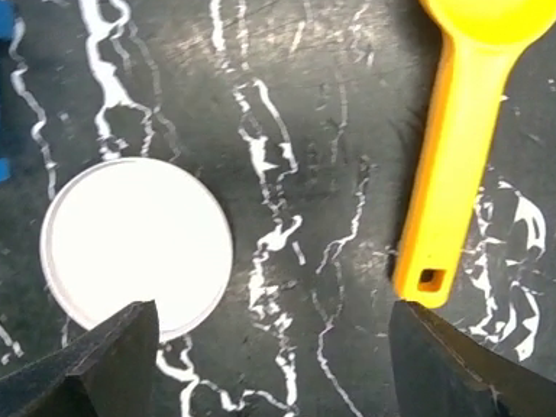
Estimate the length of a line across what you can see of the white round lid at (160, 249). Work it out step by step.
True size ~ 8.6 cm
Opposite edges: (43, 232), (230, 260)
Size in the image = sqrt((230 - 43)**2 + (260 - 232)**2) = 189 px
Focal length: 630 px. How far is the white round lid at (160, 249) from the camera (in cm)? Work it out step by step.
Distance = focal length * true size / size in the image = 630 * 8.6 / 189 = 28.7 cm
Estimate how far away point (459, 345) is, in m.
0.110
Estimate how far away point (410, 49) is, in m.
0.271
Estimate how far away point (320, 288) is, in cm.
29.4
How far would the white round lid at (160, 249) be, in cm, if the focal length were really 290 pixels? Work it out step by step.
Distance = focal length * true size / size in the image = 290 * 8.6 / 189 = 13.2 cm
